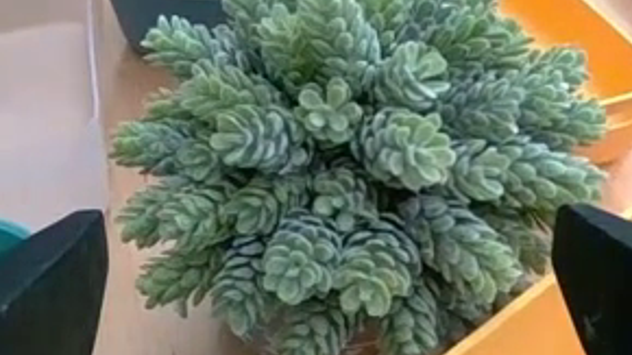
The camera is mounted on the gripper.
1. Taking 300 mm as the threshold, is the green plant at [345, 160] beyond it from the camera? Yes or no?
no
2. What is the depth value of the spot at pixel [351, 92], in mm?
193 mm
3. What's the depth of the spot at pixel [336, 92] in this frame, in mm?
189 mm
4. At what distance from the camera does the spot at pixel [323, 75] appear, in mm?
195 mm
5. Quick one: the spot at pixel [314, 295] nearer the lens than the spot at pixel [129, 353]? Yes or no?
yes
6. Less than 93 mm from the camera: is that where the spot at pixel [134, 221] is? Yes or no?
no
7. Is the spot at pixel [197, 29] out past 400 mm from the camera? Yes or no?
no
